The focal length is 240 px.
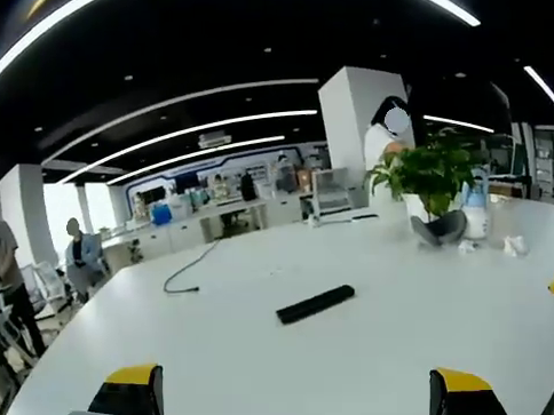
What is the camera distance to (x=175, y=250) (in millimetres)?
2449

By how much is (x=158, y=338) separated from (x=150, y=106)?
3563mm

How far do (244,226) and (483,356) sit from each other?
156.53 inches

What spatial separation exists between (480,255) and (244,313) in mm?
558

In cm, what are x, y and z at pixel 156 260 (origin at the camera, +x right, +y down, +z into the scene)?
(-57.7, 22.5, 102.7)

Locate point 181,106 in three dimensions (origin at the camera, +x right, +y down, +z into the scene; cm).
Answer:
(-154.8, -167.1, 347.4)

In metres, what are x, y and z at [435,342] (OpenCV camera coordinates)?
(0.207, 0.169, 0.229)

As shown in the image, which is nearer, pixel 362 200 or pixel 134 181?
pixel 362 200

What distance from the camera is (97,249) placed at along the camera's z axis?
2.020 m

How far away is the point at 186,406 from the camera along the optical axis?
0.681ft

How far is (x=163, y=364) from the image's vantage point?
0.297 metres

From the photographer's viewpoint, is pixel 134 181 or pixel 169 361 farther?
pixel 134 181

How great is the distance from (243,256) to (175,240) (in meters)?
1.930

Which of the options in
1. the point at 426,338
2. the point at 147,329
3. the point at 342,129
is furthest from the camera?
the point at 342,129

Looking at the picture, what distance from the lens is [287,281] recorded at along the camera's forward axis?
1.739 ft

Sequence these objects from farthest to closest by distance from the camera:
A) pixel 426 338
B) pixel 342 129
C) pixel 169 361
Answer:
1. pixel 342 129
2. pixel 169 361
3. pixel 426 338

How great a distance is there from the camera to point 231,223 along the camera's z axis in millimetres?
4219

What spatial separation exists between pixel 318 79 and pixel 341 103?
2.103ft

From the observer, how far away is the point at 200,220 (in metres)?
2.605

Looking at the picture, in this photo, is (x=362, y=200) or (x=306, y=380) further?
(x=362, y=200)

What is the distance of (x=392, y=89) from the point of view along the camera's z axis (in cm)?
284.3

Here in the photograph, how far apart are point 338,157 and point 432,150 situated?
2954mm

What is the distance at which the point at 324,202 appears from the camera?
2793 mm
